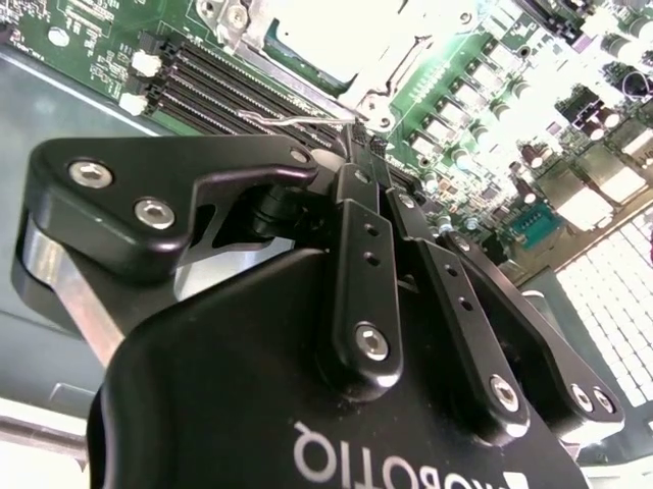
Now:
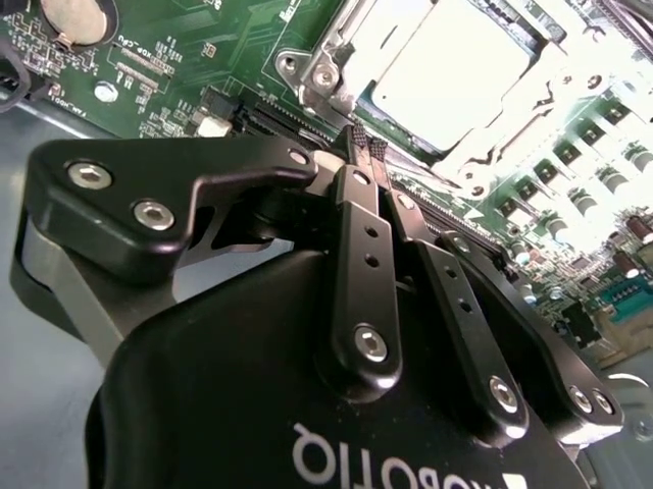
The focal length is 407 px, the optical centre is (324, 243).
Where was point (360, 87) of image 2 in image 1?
[265, 25]
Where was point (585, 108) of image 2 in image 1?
[463, 43]
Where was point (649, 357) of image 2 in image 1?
[548, 274]
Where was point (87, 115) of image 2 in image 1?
[45, 59]
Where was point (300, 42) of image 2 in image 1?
out of view
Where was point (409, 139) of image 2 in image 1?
[318, 75]
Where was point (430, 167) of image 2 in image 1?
[336, 99]
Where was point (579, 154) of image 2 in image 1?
[465, 85]
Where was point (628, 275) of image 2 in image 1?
[526, 200]
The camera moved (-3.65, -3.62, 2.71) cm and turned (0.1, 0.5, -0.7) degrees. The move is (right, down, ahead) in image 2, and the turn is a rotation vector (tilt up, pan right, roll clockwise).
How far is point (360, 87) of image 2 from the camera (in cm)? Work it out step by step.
Match in image 1: (265, 25)
Lens distortion: small
With the camera's turn undone = (265, 25) rotated by (-0.1, -0.5, 0.7) degrees = (264, 25)
Shift in x = 264 − 360 = -96 px
Pixels from centre = 264 − 324 = -60 px
Depth = (focal length × move right − pixels from centre × move ahead) ÷ shift = (407 × (-3.65) − (-60) × 2.71) ÷ (-96) = (-1485.55 − (-162.6)) ÷ (-96) = -1322.95 ÷ (-96) = 13.8 cm
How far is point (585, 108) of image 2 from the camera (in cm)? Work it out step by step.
Match in image 1: (463, 43)
Lens distortion: small
With the camera's turn undone = (463, 43) rotated by (-0.1, -0.5, 0.7) degrees = (461, 46)
Shift in x = 461 − 585 = -124 px
Pixels from centre = 461 − 324 = 137 px
Depth = (focal length × move right − pixels from centre × move ahead) ÷ shift = (407 × (-3.65) − 137 × 2.71) ÷ (-124) = (-1485.55 − 371.27) ÷ (-124) = -1856.82 ÷ (-124) = 15.0 cm
